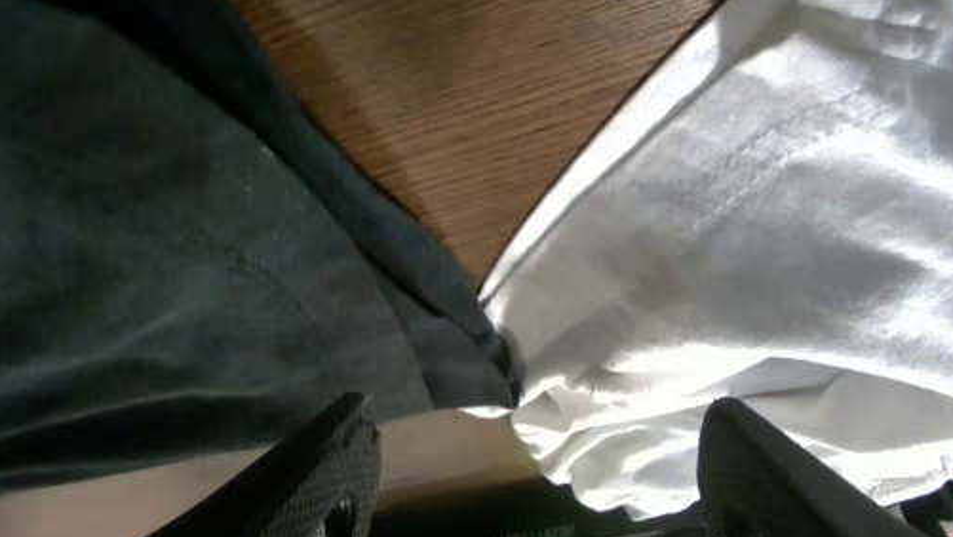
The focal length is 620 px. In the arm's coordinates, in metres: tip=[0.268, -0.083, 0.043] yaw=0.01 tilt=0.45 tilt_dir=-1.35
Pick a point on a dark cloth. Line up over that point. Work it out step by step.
Dark cloth: at (191, 284)
Where the gripper would land: (514, 174)
Offset right in the image ≈ -0.073 m
Offset up in the image ≈ -0.020 m
Image right, in the arm's axes = (cos(yaw), sin(yaw)) = (cos(0.01), sin(0.01)) = (1.000, 0.010)
Image up, in the arm's axes = (-sin(yaw), cos(yaw)) = (-0.010, 1.000)
Move = offset right * image right + offset up * image up = -0.073 * (1.000, 0.010) + (-0.020) * (-0.010, 1.000) = (-0.073, -0.021) m
Target = tip + move = (0.268, -0.083) + (-0.073, -0.021) = (0.195, -0.104) m
Distance to move = sqrt((-0.073)^2 + (-0.021)^2) = 0.076 m
Lined up before the move (within 0.02 m)? 0.076 >= 0.02, so no
